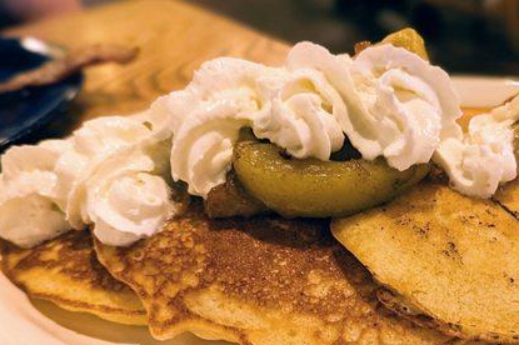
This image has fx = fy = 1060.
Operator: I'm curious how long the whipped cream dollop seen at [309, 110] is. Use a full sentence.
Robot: The overall length of the whipped cream dollop seen at [309, 110] works out to 10.2 centimeters.
